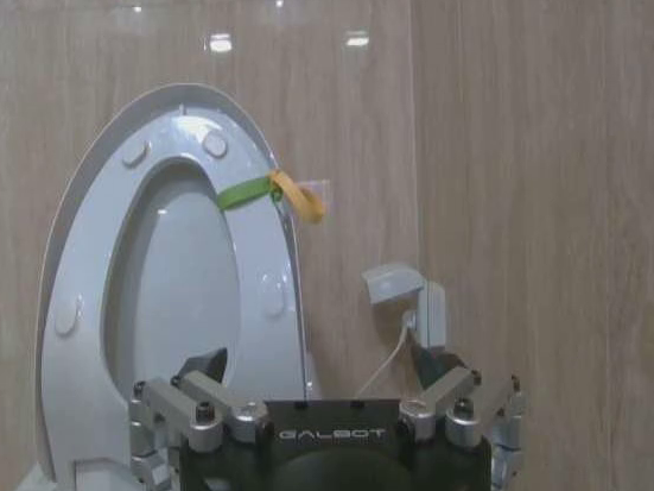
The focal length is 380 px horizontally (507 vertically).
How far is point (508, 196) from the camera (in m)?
0.55
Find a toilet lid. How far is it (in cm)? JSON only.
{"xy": [188, 133], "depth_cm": 62.3}
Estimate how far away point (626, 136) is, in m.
0.36
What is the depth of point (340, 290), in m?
0.93
